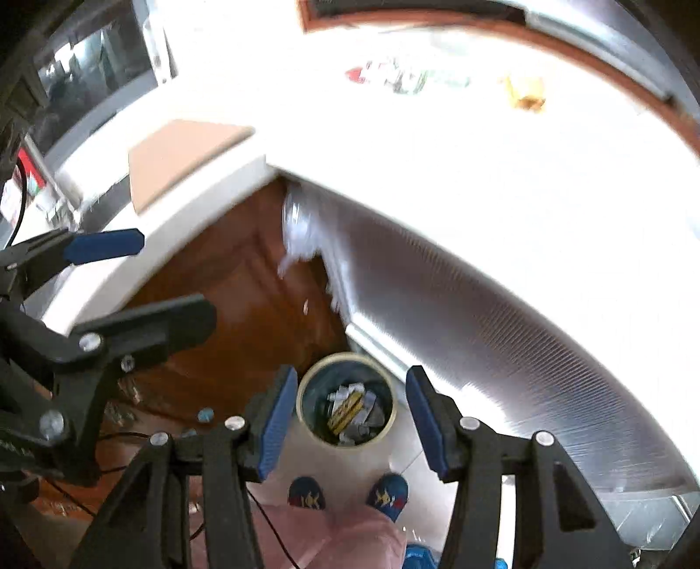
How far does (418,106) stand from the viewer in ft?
0.819

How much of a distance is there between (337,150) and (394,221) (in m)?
0.099

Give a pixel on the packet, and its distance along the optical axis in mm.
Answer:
(403, 77), 279 mm

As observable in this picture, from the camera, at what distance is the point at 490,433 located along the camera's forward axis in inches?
2.69

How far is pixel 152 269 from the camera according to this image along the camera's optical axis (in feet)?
0.667

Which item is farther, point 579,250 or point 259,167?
point 259,167

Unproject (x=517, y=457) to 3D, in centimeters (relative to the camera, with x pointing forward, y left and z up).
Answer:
(6.1, -5.2, -4.9)

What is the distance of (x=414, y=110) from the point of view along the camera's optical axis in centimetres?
24.1

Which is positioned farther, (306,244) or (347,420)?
(347,420)

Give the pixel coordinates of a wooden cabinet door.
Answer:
(231, 315)

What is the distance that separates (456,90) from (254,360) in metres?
0.571

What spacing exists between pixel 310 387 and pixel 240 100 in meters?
0.663

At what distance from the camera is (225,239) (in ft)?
0.878

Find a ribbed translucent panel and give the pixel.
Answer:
(503, 342)

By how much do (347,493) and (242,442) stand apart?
795mm

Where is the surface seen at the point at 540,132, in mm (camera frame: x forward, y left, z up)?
(213, -226, 201)

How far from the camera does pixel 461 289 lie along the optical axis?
0.199 metres

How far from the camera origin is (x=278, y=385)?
0.100m

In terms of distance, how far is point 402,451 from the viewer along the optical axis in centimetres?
70.6

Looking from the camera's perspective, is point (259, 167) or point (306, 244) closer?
point (259, 167)
